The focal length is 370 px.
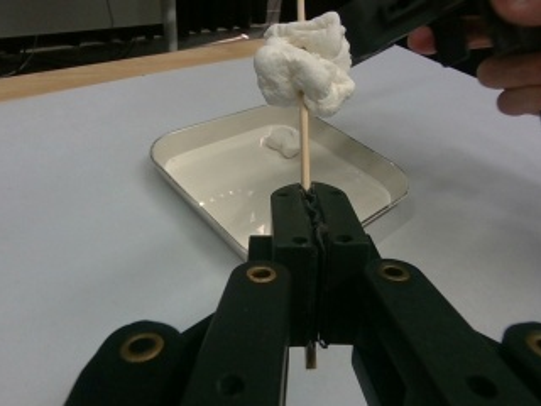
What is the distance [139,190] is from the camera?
0.26 metres

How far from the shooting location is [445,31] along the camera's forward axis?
0.22m

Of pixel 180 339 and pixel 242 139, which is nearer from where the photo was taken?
pixel 180 339

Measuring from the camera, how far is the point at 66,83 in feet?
1.31

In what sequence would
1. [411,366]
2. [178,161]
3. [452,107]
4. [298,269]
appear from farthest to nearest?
[452,107] → [178,161] → [298,269] → [411,366]

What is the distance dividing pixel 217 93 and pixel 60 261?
23.8 cm

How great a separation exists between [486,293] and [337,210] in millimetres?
182

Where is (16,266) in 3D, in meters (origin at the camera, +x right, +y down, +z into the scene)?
(-0.138, 0.034, 0.198)

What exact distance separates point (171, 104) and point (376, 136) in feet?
0.65

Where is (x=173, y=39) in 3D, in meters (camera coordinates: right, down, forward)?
(-0.450, -0.756, 1.695)

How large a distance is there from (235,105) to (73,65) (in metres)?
1.73

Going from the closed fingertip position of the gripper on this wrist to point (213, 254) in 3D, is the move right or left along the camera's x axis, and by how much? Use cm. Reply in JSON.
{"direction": "left", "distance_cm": 4.4}

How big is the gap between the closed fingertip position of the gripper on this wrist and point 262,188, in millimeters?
159

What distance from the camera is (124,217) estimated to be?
235 mm

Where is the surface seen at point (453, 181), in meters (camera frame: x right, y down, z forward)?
(0.156, -0.018, 0.310)

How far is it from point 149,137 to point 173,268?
0.14 m

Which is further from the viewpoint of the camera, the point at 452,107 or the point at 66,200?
the point at 452,107

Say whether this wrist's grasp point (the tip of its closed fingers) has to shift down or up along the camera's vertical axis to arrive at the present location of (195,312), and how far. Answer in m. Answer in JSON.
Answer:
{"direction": "down", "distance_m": 0.049}

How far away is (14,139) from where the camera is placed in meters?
0.28

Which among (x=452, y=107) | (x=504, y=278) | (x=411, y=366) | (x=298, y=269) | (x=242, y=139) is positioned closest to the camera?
(x=411, y=366)

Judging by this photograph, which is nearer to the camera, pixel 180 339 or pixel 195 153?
pixel 180 339

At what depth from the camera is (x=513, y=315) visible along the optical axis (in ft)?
0.70

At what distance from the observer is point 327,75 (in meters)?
0.17

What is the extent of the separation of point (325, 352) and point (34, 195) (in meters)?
0.21

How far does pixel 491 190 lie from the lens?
30.8 centimetres

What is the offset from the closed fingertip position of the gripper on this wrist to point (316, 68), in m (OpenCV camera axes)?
(0.011, -0.069, 0.053)

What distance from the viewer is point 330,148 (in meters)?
0.32
